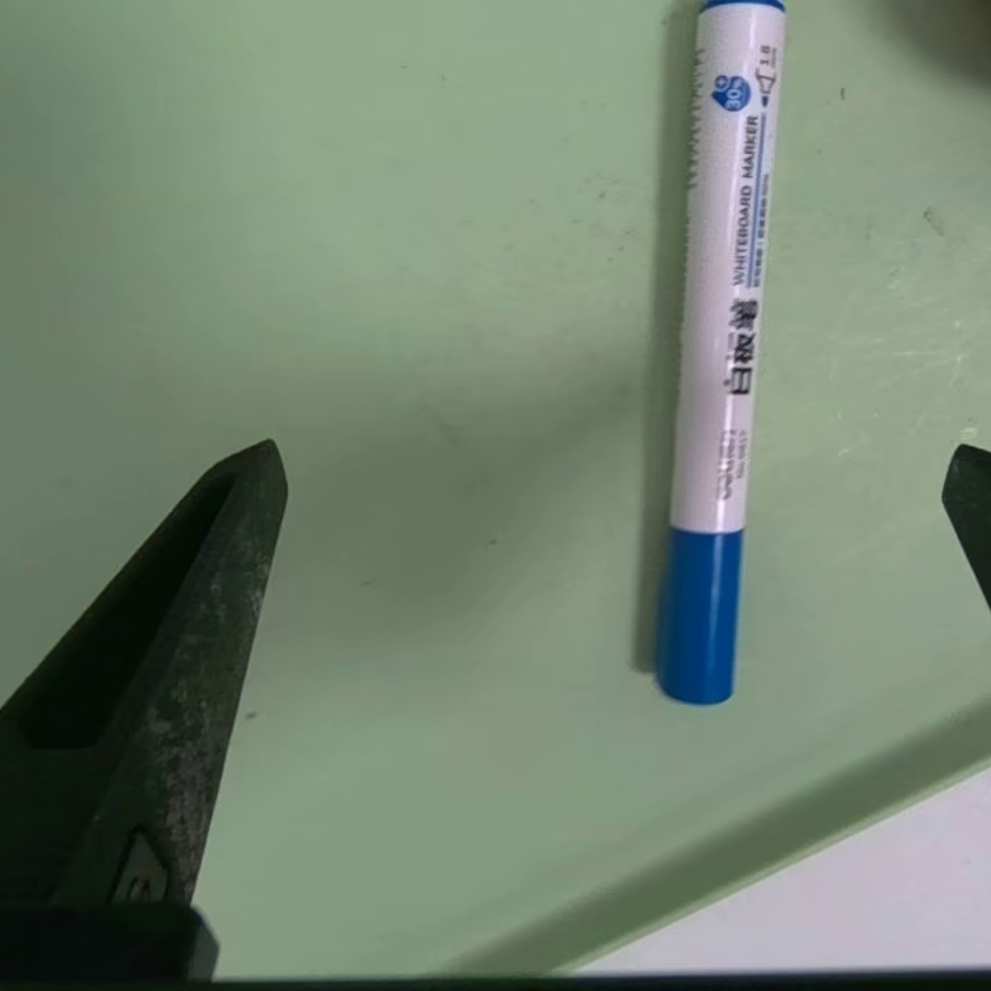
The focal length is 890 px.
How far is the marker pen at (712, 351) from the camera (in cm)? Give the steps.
Physical size ≈ 1.5 cm
Edges: (682, 349), (756, 354)
Size in the image = √((756 - 682)² + (354 - 349)²) = 74 px
Distance = focal length · physical size / size in the image = 890 · 1.5 / 74 = 18.0 cm
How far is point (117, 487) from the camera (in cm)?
19.0
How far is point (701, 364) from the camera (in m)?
0.175
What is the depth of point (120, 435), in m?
0.188
